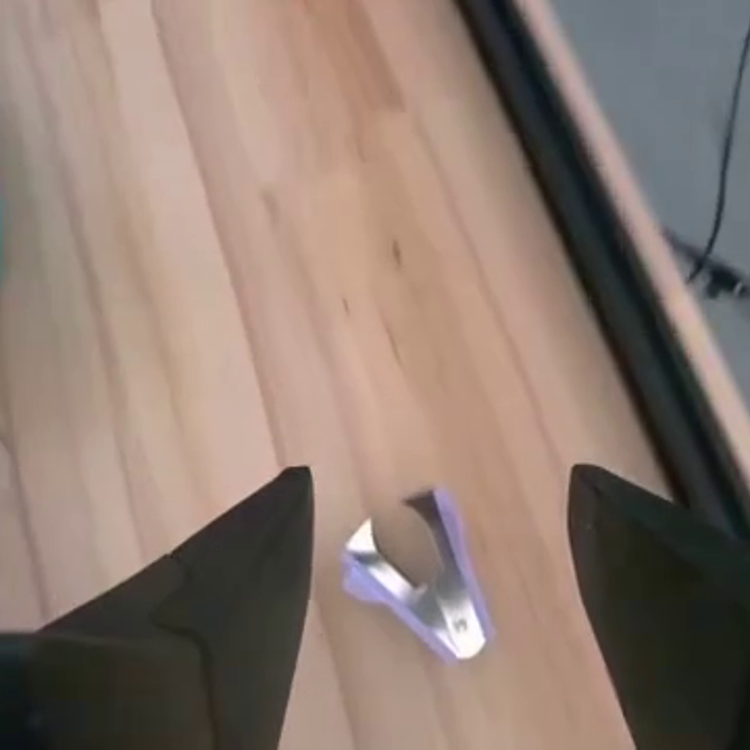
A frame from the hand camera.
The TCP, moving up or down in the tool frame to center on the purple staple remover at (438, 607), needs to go 9.9 cm down.
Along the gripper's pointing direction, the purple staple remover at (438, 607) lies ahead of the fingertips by 9.3 cm.
